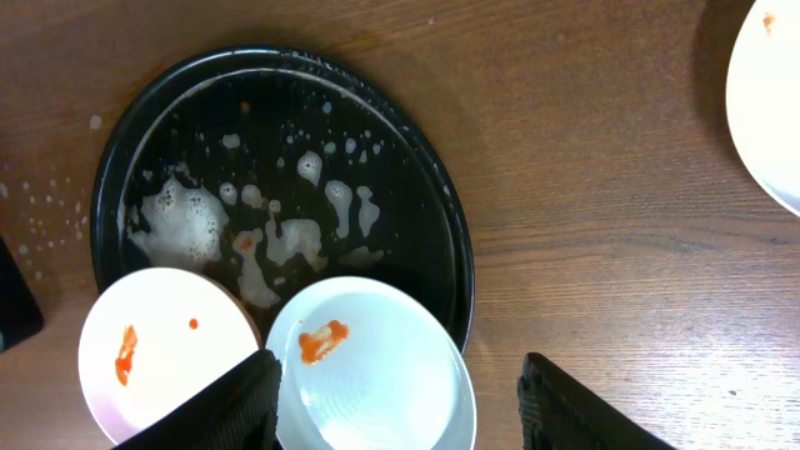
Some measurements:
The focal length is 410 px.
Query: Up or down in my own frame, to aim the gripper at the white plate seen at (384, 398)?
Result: down
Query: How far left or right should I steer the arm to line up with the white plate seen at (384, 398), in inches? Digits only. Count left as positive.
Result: 0.4
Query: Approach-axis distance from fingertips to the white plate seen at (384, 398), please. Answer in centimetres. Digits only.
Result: 17.2
